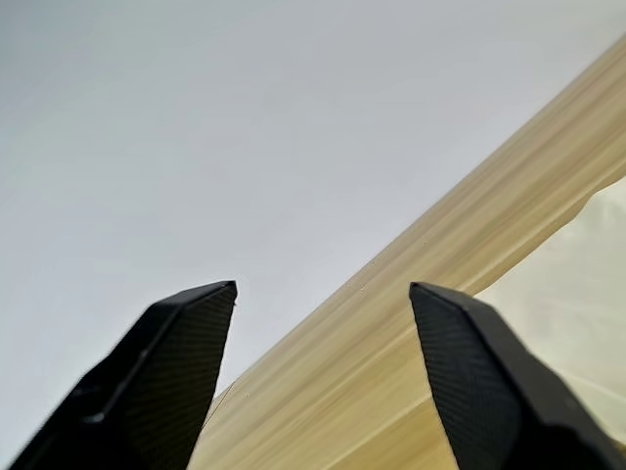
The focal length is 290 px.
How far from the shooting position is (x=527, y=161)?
452mm

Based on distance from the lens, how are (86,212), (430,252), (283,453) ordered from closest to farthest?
(283,453) → (430,252) → (86,212)

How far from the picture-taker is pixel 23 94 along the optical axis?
0.614 metres

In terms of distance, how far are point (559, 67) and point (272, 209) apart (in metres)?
0.577

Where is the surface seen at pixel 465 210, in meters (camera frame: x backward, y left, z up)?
(-0.497, -0.246, 0.074)

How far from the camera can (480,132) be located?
552 mm

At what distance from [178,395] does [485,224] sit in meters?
0.431

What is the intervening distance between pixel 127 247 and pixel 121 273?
64mm

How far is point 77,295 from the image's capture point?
67.5 centimetres

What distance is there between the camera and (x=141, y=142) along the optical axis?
1.950 ft

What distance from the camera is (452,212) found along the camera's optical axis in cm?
52.3

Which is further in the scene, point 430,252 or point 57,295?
point 57,295

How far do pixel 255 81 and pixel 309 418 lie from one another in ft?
1.859

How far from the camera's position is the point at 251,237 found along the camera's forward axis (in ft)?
2.059

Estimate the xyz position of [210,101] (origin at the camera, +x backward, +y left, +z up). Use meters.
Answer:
(-0.567, 0.206, 0.292)

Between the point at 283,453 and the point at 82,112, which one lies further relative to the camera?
the point at 82,112

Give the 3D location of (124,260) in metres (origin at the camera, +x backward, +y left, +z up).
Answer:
(-0.652, 0.426, -0.015)

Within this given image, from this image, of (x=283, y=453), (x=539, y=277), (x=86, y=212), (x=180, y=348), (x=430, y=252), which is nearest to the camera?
(x=180, y=348)

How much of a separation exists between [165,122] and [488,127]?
24.23 inches

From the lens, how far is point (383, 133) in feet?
1.837

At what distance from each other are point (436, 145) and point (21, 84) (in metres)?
0.871

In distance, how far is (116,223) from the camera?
0.634 meters

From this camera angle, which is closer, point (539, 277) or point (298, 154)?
point (539, 277)
